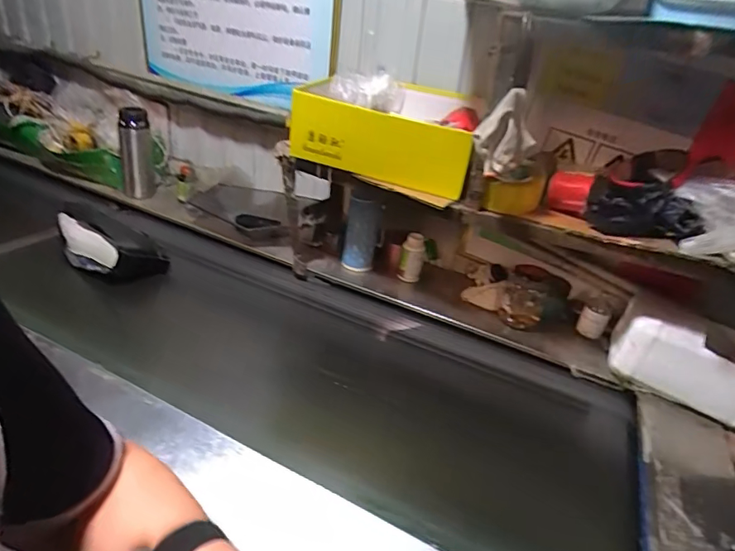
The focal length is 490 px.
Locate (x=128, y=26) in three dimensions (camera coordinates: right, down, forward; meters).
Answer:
(-0.623, -0.651, 1.267)

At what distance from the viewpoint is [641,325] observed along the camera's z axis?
33.73 inches

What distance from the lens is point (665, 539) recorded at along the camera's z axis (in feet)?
2.002

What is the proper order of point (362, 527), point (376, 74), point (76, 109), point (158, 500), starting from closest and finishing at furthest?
1. point (158, 500)
2. point (362, 527)
3. point (376, 74)
4. point (76, 109)

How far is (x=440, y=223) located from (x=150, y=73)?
0.872m

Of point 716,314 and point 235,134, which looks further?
point 235,134

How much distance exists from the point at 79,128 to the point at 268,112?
56.4 centimetres

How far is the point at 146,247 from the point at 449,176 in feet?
2.088

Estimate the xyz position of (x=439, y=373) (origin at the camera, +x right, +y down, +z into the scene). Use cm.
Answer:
(13.3, 18.0, 89.3)

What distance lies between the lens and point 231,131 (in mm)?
1260

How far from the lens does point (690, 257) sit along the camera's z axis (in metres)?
0.726

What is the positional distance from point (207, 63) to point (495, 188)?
0.806 meters

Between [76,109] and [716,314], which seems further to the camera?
[76,109]

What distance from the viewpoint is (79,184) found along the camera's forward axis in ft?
4.313

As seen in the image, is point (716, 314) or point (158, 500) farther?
point (716, 314)

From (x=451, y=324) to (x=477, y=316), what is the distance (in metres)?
0.068

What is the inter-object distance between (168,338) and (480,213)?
64.2cm

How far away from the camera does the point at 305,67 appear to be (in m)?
1.092

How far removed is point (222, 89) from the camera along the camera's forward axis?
1187 millimetres

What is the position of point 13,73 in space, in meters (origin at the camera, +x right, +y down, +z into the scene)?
(-1.116, -0.638, 1.533)

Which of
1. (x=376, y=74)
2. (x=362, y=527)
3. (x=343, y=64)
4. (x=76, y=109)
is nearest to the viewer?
(x=362, y=527)

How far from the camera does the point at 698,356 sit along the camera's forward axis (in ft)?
2.704

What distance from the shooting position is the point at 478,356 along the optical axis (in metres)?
0.933
